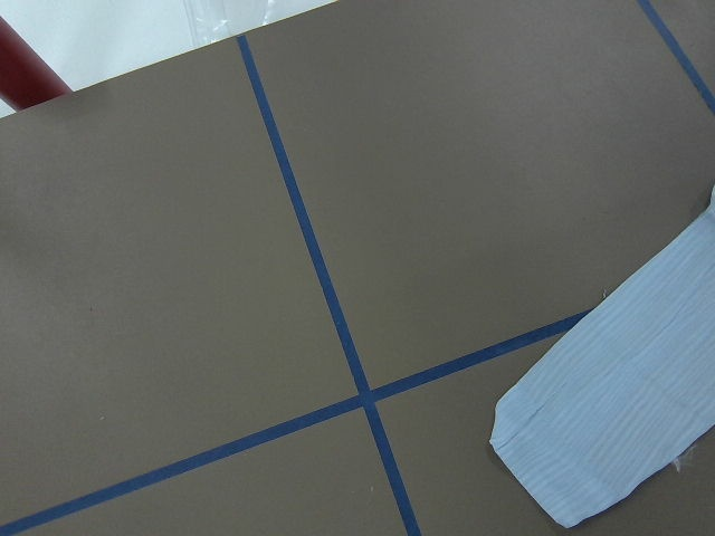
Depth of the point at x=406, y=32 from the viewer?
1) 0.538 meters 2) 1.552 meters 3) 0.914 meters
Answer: 1
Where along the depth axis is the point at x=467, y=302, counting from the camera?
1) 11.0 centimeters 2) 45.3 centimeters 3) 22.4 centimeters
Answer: 2
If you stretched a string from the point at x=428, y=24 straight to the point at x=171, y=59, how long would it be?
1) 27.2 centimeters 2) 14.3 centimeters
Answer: 1
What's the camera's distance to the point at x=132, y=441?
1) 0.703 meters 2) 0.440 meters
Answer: 2
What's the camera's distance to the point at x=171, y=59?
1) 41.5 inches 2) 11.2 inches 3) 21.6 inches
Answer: 3
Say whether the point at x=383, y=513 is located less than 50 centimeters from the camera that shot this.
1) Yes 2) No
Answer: 1
